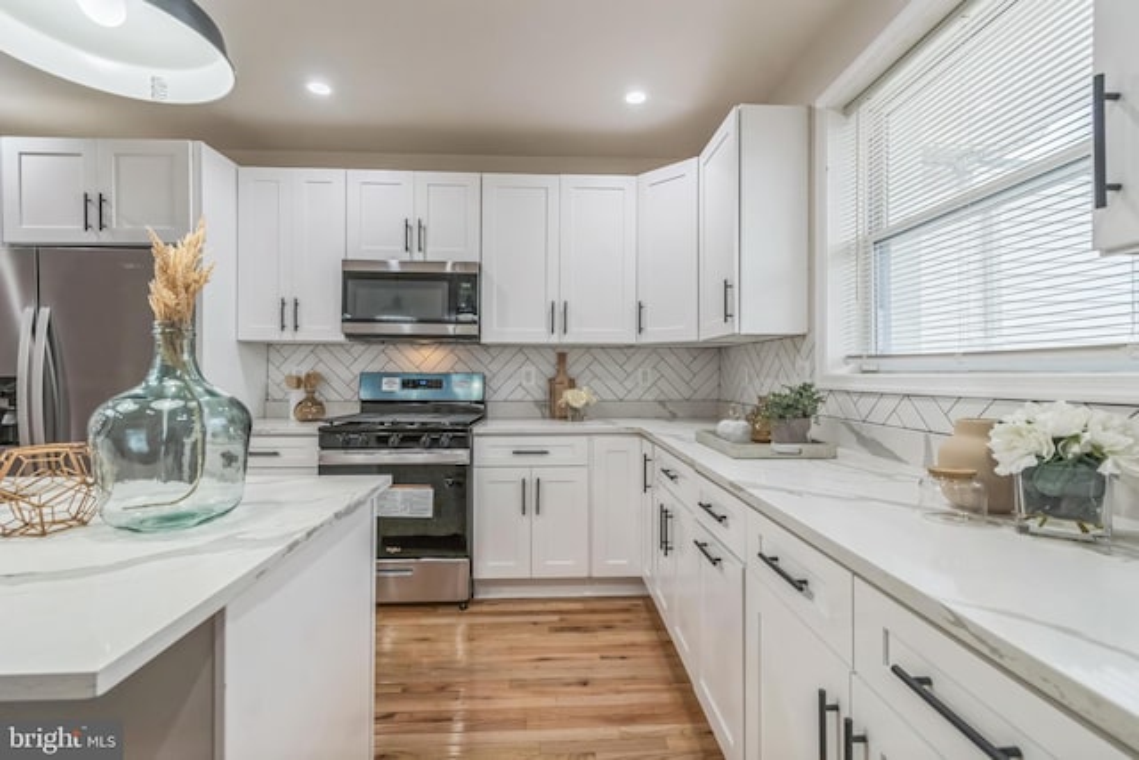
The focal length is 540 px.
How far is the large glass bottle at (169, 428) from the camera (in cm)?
95.6
